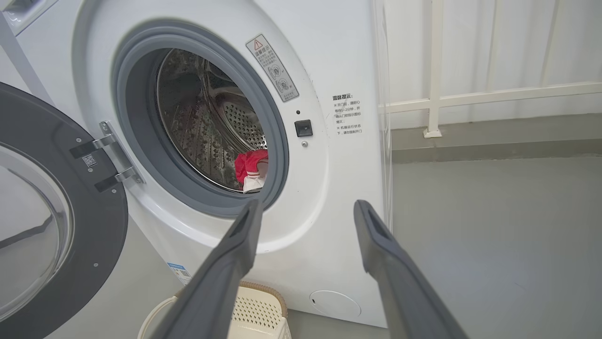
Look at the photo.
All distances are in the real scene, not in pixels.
> How far is it from point x=463, y=195 over to point x=465, y=217?
roughly 10.9 cm
> Which is nearer to the camera, would you say: point x=432, y=269 or point x=466, y=136?
point x=432, y=269
> What distance is point x=465, y=217 from the camera at?
roughly 67.4 cm
> Tell me how far into the scene point x=123, y=52 sits, measured from the camera.
roughly 32.3 cm
